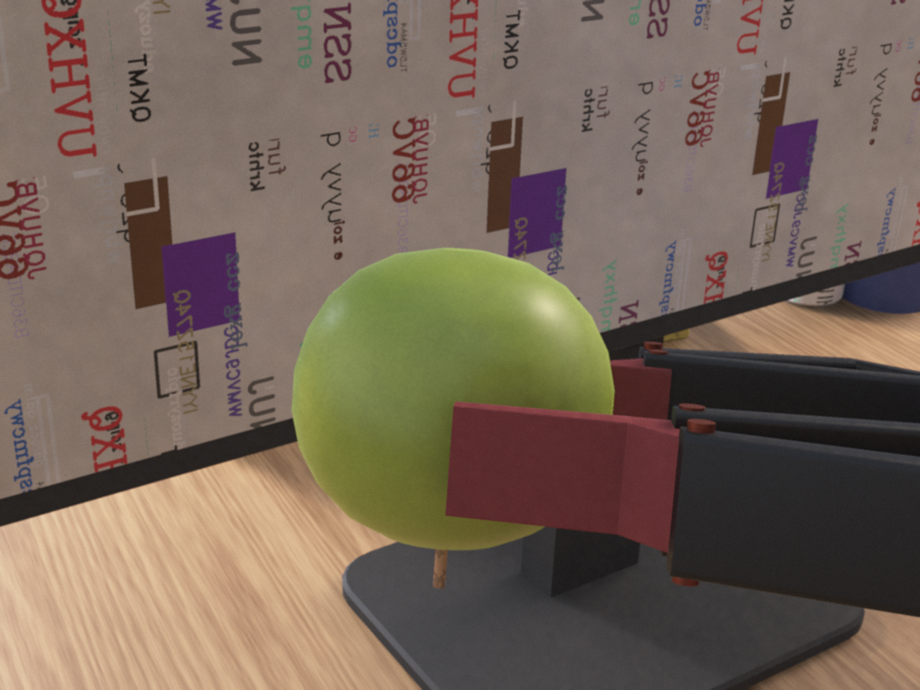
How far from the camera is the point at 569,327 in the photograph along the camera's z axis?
0.814 ft

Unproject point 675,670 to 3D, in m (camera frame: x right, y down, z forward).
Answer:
(0.097, 0.147, 0.590)

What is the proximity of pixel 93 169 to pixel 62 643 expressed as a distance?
28.7 centimetres

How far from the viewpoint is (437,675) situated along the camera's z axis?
1.911 feet

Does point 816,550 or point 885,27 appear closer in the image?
point 816,550

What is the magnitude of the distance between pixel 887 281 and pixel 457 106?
57.2 centimetres

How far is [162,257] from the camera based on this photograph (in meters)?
0.43

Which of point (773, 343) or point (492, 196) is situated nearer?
point (492, 196)

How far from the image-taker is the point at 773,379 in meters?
0.29

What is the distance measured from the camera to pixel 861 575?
0.20 meters

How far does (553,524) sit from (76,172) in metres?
0.24

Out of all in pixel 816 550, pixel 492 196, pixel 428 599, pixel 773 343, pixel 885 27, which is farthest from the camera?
pixel 773 343

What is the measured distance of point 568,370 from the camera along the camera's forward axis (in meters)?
0.24

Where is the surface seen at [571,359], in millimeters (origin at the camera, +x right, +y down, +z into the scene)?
(21, 3, 245)

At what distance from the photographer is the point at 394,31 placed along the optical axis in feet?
1.47

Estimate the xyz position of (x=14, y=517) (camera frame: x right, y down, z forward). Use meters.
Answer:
(-0.152, 0.059, 0.443)

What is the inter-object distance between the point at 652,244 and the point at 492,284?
12.77 inches

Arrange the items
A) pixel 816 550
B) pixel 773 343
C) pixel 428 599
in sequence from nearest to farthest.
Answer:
pixel 816 550, pixel 428 599, pixel 773 343

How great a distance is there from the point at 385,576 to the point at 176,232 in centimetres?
26.7

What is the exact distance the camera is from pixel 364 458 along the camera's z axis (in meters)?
0.24

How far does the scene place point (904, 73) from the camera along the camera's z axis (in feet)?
1.99

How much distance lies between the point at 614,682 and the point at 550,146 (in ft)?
0.80

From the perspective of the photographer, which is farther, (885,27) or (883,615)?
(883,615)
